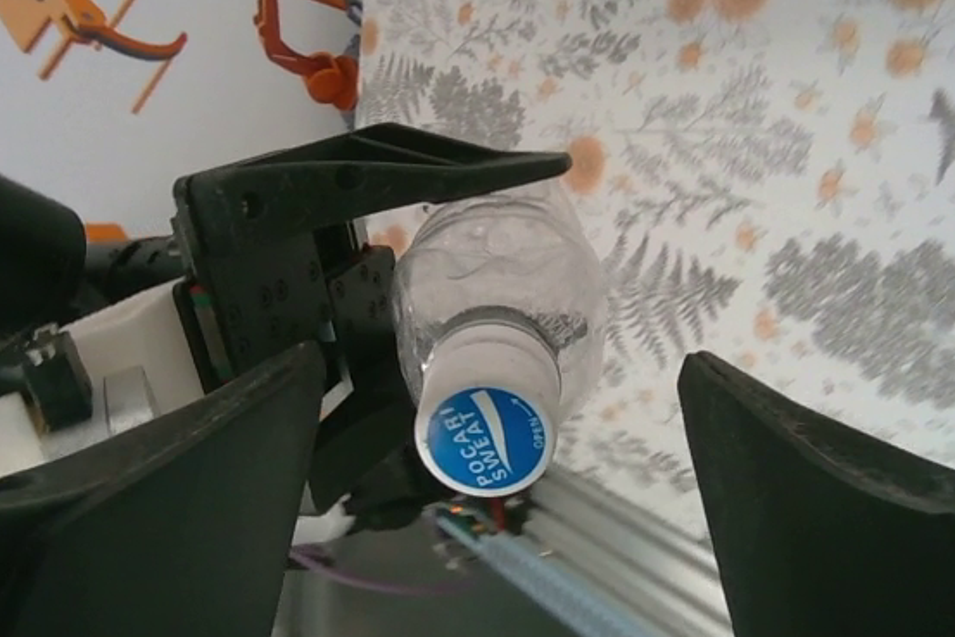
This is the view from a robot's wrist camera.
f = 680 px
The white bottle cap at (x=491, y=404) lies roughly 0.6 in from the fingertips.
